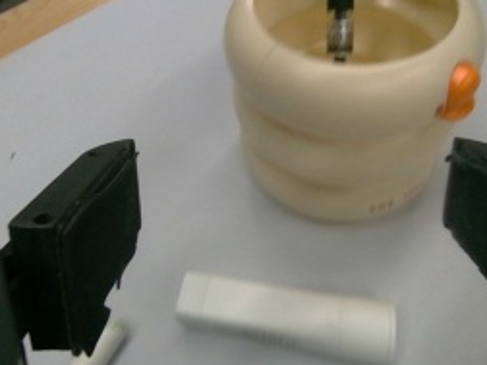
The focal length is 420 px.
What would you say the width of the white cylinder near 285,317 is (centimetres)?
2.2 cm wide.
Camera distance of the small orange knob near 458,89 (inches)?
Somewhere near 5.6 in.
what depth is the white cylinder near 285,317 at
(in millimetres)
Its depth is about 168 mm.
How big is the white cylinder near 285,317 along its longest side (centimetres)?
I make the white cylinder near 285,317 about 8.7 cm.
